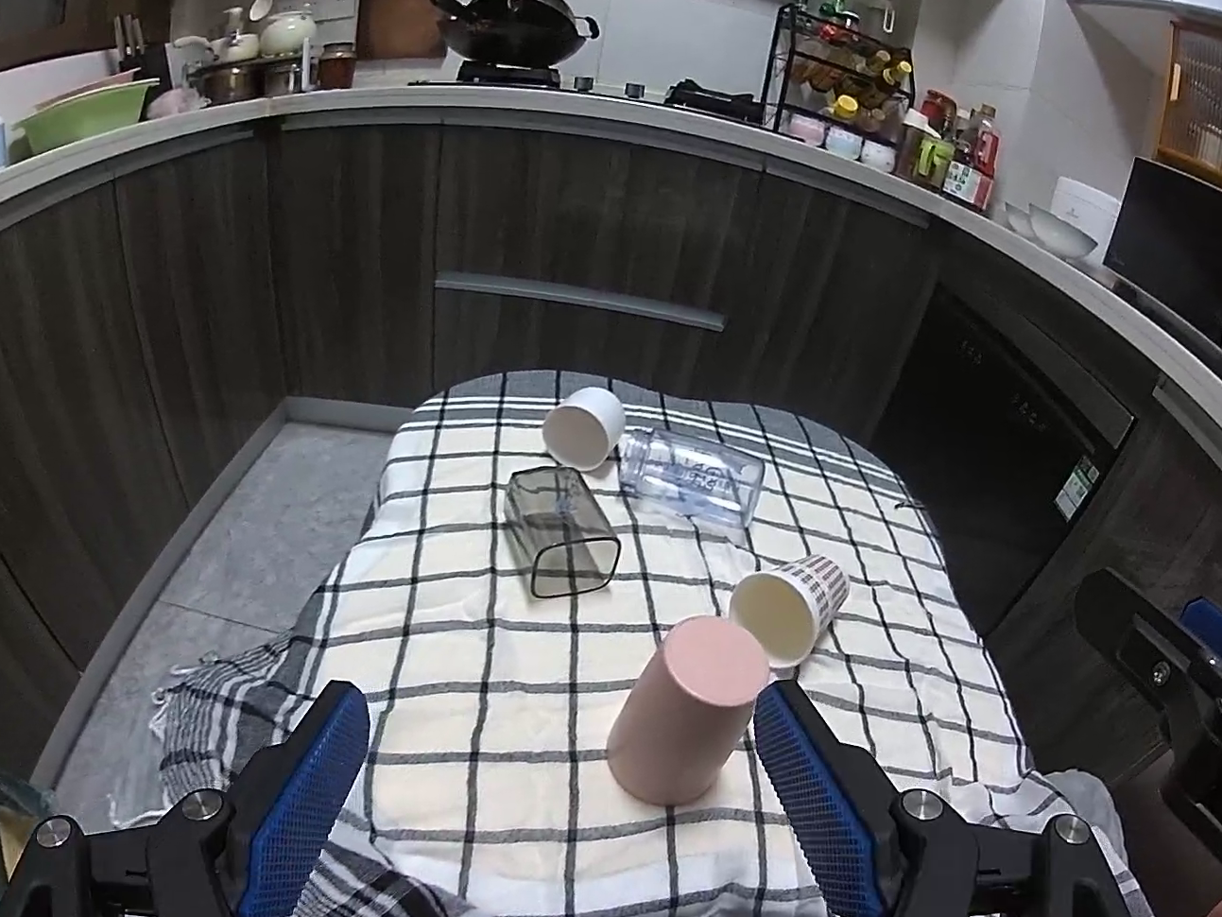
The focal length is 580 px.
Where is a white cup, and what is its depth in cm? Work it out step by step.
Pixel: (580, 432)
Edges: (561, 403), (610, 453)
Size in the image = √((610 - 561)² + (453 - 403)²) = 70 px
Actual size ≈ 6.5 cm
Distance from the camera = focal length × actual size / size in the image = 580 × 6.5 / 70 = 53.9 cm
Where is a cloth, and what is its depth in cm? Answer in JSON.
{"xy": [486, 867], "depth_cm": 28.3}
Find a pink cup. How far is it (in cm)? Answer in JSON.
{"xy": [686, 713], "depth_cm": 27.1}
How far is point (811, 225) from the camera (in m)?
0.92
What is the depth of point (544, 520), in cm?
41.5
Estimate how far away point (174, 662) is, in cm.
84.8
